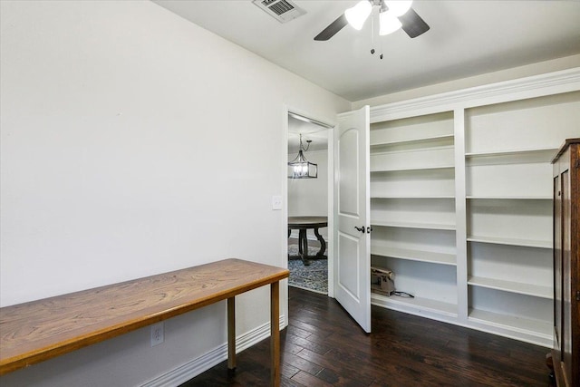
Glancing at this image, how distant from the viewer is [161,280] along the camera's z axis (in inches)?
62.5

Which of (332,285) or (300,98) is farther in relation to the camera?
(332,285)

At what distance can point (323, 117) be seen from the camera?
312 centimetres

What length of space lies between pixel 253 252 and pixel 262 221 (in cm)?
26

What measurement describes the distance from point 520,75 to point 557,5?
973 mm

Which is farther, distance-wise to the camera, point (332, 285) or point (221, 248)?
point (332, 285)

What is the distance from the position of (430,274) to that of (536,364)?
1.14 m

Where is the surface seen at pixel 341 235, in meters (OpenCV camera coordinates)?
(0.56, 0.46, 3.18)

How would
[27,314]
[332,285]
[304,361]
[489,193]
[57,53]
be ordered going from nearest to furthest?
[27,314] → [57,53] → [304,361] → [489,193] → [332,285]

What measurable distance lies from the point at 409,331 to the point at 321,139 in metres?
3.96

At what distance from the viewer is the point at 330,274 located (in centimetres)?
342

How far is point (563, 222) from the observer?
1.45 metres

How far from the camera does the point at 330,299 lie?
3312 mm

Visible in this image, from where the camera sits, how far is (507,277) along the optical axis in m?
2.65

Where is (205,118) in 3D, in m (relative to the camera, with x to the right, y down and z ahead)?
(-0.59, -0.52, 2.00)

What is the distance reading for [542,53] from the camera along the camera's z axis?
238 centimetres

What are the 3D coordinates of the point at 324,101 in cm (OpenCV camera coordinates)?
(38, -101, 314)

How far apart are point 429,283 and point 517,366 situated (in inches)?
43.8

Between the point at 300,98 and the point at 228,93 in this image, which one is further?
the point at 300,98

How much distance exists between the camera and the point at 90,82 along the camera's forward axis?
147 centimetres

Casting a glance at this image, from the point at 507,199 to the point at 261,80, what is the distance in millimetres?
2468

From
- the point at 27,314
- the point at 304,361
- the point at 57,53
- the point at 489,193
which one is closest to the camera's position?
the point at 27,314

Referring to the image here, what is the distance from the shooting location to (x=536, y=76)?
7.48 ft
